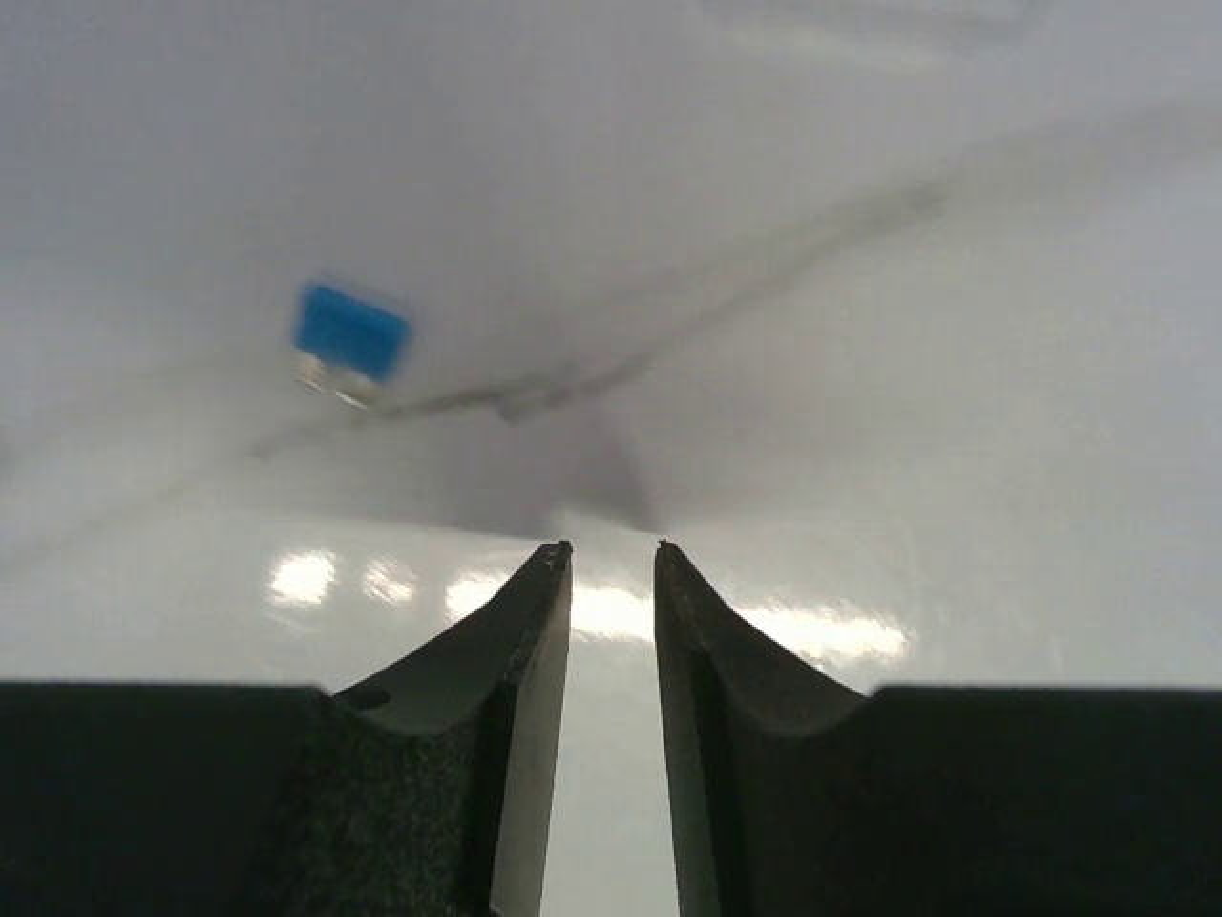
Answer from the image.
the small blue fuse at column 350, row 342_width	2.0 centimetres.
